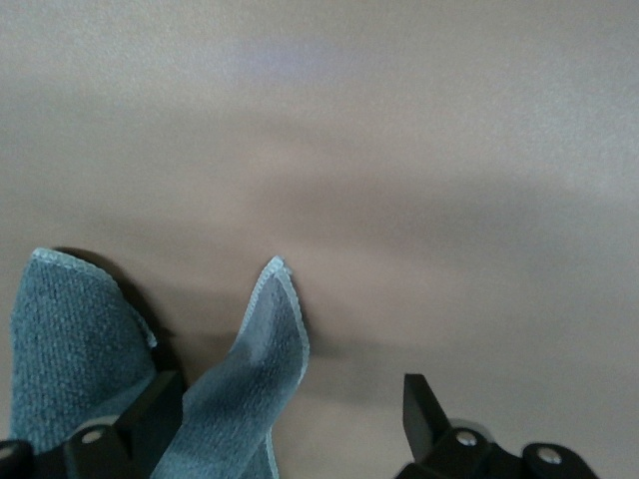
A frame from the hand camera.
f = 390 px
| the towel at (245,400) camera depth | 16 cm. |
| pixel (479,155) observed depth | 17 cm. |
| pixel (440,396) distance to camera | 20 cm. |
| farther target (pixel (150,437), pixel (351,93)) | Pixel (351,93). |
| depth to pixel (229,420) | 16 cm. |
